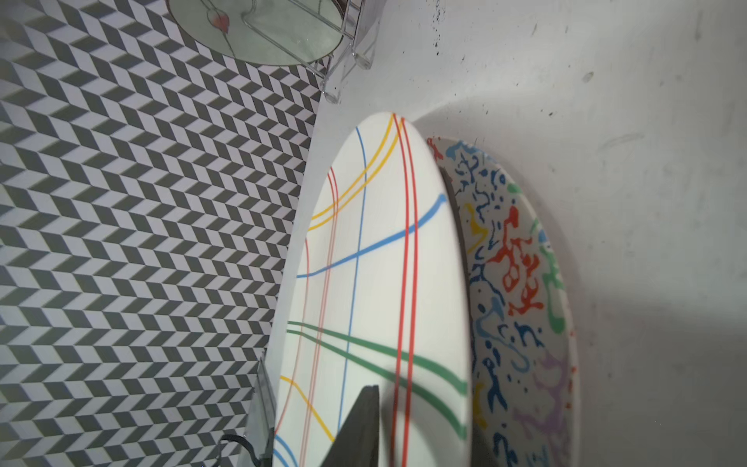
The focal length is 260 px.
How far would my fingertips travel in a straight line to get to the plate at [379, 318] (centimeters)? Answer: 2.9
